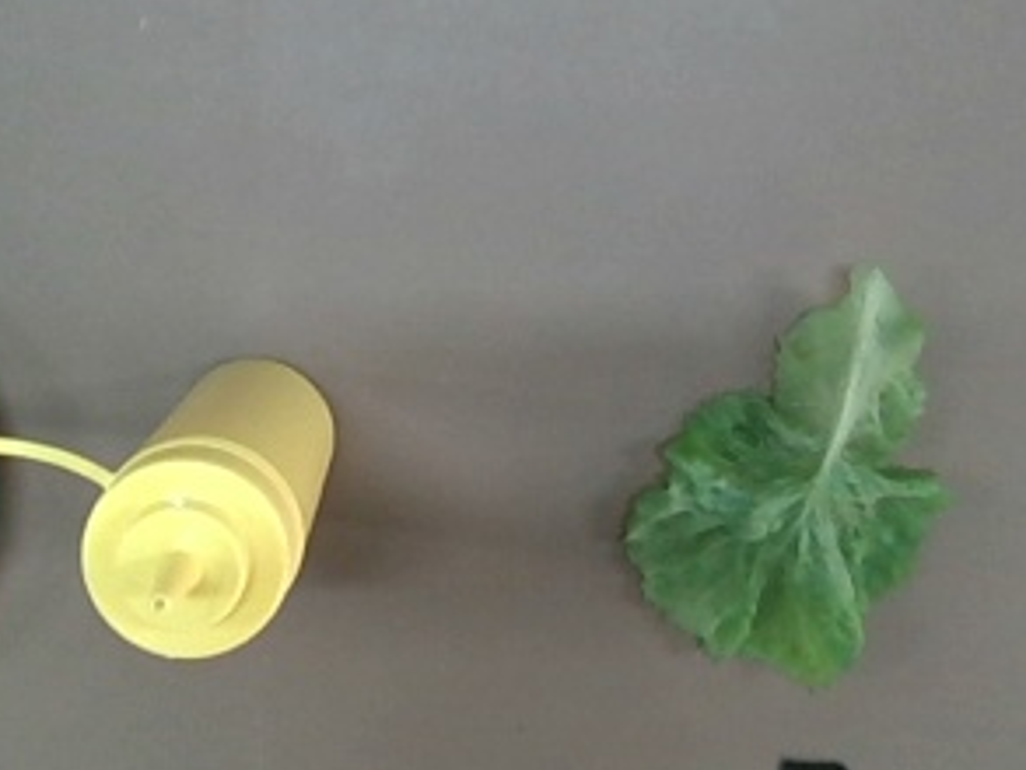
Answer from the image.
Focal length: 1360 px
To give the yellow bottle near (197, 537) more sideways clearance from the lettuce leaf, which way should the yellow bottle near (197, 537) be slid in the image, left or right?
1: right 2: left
2
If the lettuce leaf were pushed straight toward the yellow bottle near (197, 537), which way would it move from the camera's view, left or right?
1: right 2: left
2
